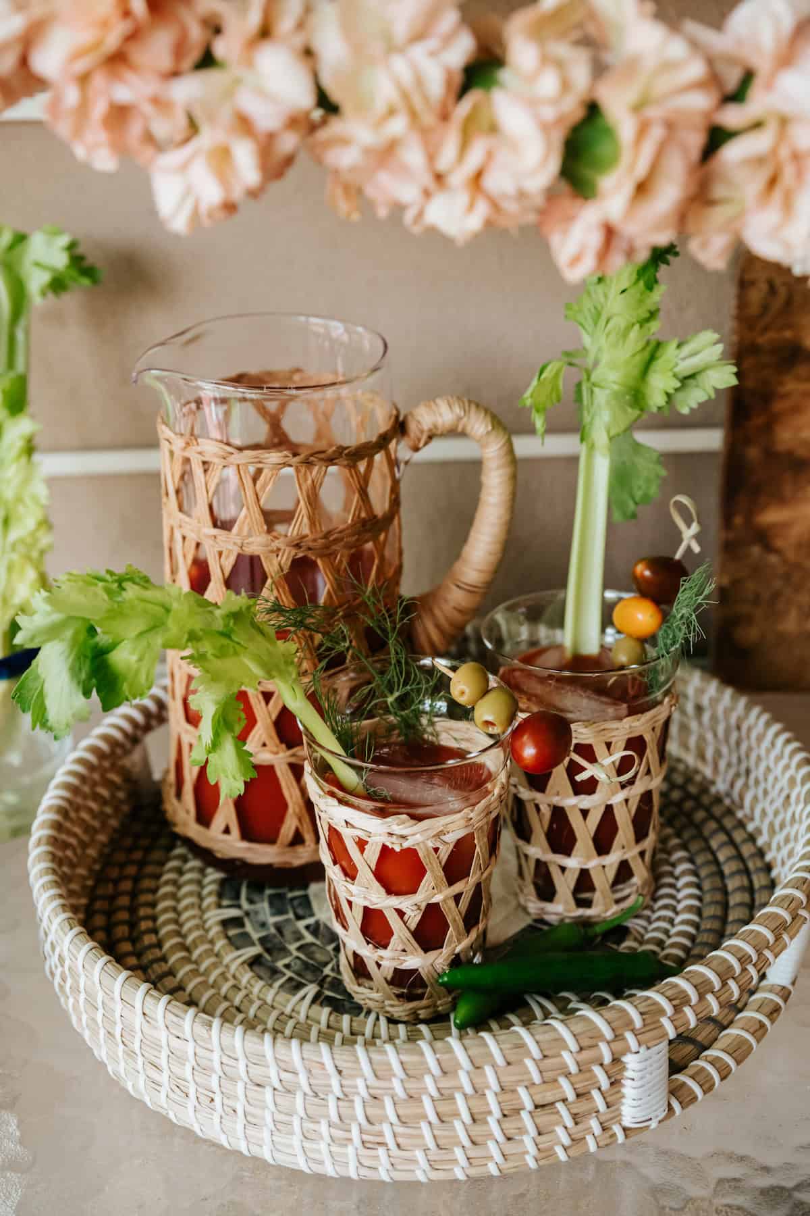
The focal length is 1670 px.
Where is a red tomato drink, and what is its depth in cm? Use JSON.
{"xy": [406, 865], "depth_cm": 66.9}
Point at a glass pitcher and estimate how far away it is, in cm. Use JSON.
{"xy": [294, 527], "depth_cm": 71.4}
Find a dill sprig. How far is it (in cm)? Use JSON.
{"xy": [384, 680], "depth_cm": 70.8}
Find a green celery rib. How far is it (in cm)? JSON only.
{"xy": [588, 554], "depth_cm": 74.4}
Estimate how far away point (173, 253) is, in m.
0.849
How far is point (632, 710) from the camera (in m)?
0.719
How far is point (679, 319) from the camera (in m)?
0.871
